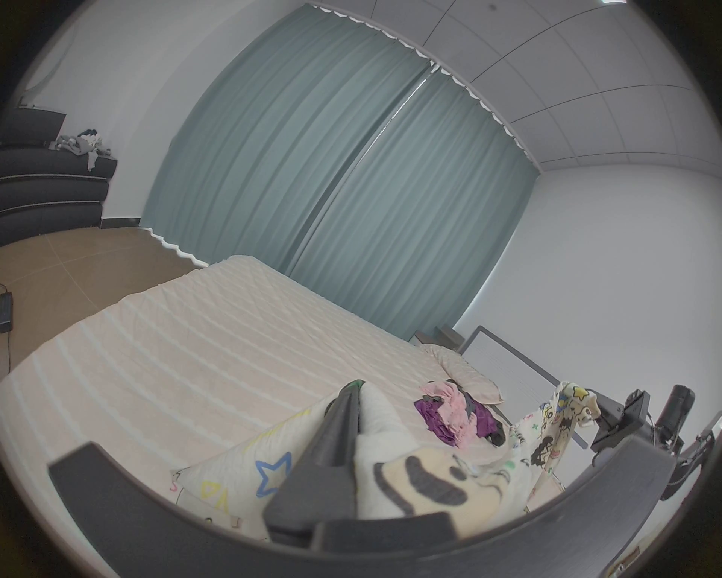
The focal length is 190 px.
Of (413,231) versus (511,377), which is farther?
(413,231)

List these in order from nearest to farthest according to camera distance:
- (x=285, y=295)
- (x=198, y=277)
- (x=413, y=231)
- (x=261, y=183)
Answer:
(x=198, y=277) < (x=285, y=295) < (x=261, y=183) < (x=413, y=231)

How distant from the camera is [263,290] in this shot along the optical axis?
34.61 inches

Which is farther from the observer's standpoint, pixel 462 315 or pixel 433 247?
pixel 462 315

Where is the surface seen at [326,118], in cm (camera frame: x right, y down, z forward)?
(-26.4, -136.4, 125.0)

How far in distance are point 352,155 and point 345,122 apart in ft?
0.994

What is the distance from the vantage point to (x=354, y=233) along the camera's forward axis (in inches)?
61.47

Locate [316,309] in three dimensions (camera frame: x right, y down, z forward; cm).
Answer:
(-24.2, 12.1, 107.2)

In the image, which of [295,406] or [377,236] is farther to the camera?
[377,236]

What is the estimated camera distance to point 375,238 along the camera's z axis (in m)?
1.599

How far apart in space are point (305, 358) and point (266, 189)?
1375mm

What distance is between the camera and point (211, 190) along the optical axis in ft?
4.201

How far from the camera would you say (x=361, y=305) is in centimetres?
175.4

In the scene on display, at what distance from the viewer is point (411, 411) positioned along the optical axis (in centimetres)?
67.4

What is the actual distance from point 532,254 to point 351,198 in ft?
5.793

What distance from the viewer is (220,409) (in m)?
0.297

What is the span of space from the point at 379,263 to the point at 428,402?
1167mm

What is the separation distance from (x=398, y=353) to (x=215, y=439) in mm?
1084

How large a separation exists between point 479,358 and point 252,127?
2.731 m

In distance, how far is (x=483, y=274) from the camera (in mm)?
1874

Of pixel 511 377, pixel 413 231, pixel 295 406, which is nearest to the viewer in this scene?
pixel 295 406

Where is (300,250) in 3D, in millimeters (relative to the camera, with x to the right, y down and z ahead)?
(-472, -299, 1508)

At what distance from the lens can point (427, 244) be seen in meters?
1.685
